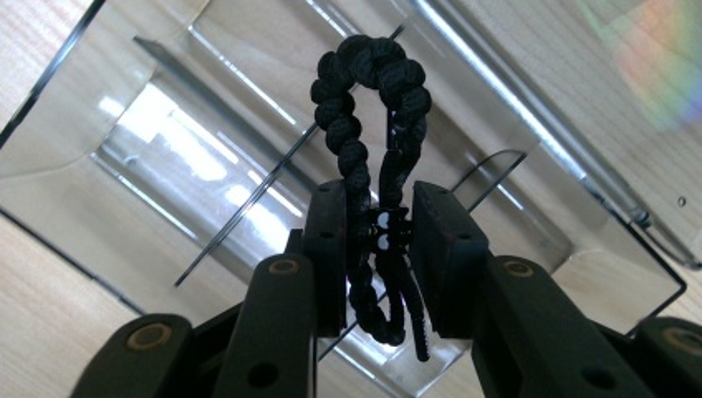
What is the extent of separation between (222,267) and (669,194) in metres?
0.196

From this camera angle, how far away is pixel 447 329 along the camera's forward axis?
0.079 m

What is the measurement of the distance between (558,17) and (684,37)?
0.166 feet

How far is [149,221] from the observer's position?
0.152 meters

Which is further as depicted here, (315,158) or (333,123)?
(315,158)

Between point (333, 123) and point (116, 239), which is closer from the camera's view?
point (333, 123)

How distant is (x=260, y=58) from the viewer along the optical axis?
0.451 feet

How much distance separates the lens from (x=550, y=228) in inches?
6.11

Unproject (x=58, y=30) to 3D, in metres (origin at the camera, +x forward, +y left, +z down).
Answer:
(0.134, 0.109, -0.063)

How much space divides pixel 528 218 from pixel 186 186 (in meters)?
0.145

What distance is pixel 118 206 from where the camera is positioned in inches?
5.90

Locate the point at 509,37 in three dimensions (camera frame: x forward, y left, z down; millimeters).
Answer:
(138, -61, -62)

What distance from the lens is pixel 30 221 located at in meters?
0.151

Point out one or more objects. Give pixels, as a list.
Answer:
- black braided bracelet (370,108)
- clear acrylic box (125,158)

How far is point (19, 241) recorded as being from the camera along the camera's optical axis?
153 mm

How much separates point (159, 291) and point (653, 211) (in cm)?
22.0

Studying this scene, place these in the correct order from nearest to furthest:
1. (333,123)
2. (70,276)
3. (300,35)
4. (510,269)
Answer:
(510,269) < (333,123) < (300,35) < (70,276)

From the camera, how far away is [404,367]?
0.170 m
